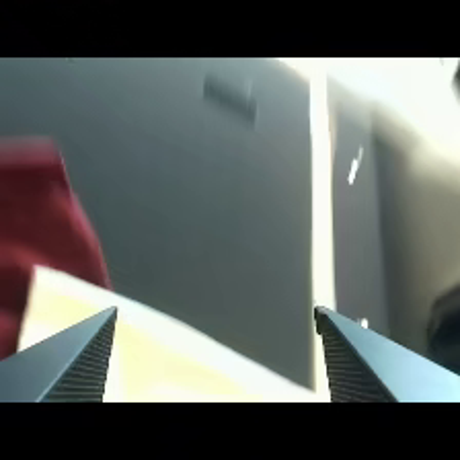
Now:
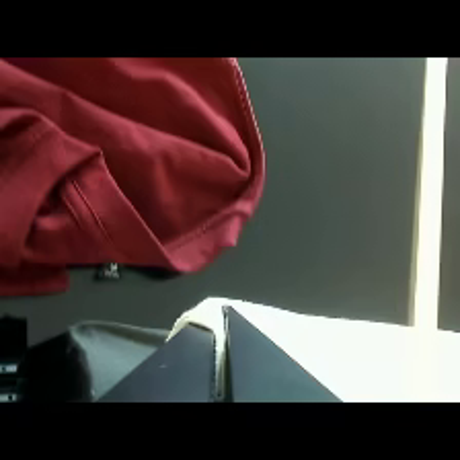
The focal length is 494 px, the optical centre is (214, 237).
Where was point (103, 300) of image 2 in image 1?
out of view
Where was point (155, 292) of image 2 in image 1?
out of view
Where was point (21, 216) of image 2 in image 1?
out of view
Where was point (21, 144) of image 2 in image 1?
out of view
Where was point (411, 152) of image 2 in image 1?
[260, 310]
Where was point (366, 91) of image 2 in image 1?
[217, 255]
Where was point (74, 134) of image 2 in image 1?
out of view
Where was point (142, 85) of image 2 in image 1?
out of view
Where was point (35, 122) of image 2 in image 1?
out of view
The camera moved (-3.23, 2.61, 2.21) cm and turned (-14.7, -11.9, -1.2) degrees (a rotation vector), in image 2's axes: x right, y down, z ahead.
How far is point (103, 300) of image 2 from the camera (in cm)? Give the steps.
Match in image 1: out of view, so can't triangulate
Depth by eye ~ 31.8 cm
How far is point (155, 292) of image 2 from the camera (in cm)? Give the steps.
Match in image 1: out of view, so can't triangulate
Depth by eye ~ 33.0 cm
